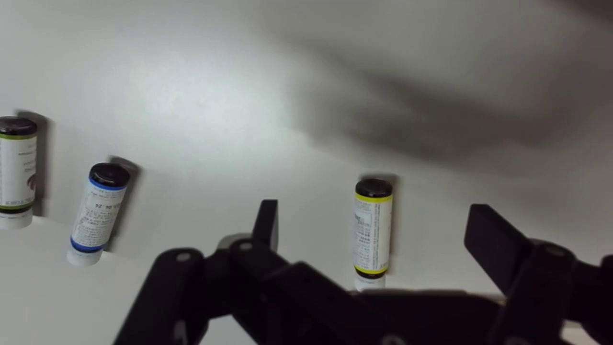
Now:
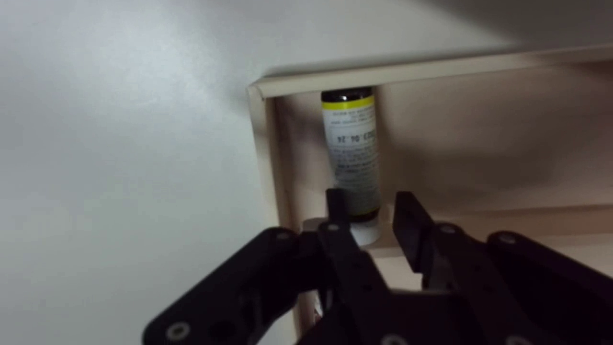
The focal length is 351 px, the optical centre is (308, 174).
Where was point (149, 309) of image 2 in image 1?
out of view
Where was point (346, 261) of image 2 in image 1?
on the gripper
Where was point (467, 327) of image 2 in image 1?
on the gripper
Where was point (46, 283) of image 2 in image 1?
out of view
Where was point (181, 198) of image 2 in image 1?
out of view
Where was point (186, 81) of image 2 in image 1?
hidden
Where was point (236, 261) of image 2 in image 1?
on the gripper
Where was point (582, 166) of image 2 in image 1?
out of view
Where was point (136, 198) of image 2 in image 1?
out of view
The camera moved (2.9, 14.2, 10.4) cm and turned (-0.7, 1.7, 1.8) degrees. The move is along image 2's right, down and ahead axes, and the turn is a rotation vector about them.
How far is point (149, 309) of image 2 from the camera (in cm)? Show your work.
Same point in image 1: out of view, so can't triangulate
Estimated depth ≈ 23.2 cm
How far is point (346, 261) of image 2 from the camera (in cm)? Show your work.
Same point in image 1: it moves with the camera, so can't triangulate
Estimated depth ≈ 9.9 cm
